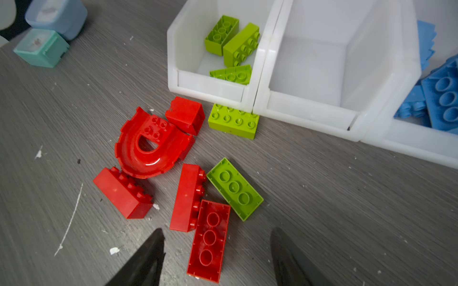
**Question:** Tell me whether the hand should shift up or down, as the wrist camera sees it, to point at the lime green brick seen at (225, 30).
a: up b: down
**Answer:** a

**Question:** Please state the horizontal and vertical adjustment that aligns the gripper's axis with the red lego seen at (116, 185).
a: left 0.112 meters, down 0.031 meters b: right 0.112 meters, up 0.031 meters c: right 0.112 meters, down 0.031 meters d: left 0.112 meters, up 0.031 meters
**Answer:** a

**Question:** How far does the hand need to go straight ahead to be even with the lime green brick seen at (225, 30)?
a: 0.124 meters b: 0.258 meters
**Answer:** b

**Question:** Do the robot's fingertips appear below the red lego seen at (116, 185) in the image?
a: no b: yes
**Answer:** b

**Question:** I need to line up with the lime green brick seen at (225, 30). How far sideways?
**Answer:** Right 0.013 meters

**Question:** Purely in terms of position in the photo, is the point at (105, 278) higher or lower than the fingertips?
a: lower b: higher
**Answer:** a

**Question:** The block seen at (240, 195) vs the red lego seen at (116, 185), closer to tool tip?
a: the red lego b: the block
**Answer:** b

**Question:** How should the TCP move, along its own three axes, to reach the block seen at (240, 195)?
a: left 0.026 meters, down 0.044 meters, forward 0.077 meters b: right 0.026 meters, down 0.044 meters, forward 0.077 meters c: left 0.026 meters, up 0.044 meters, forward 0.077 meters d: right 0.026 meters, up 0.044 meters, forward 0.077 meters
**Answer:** b

